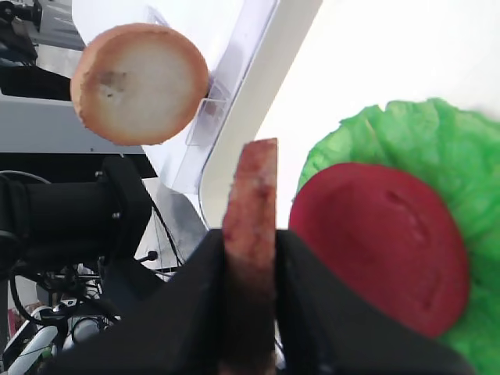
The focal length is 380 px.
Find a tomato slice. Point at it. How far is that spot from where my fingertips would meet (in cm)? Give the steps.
Where the fingertips would meet: at (250, 253), depth ≈ 12.2 cm
Tomato slice: at (373, 223), depth ≈ 16.0 cm
Ahead = object depth - fingertip depth = 16.0 - 12.2 = 3.8 cm
Right of the fingertips ≈ 5.1 cm
Down from the fingertips ≈ -0.5 cm
Total distance = sqrt(ahead^2 + right^2 + down^2) = sqrt(3.8^2 + 5.1^2 + (-0.5)^2) = 6.4 cm
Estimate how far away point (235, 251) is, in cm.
9.6
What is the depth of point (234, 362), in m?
0.094
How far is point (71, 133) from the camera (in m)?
0.905
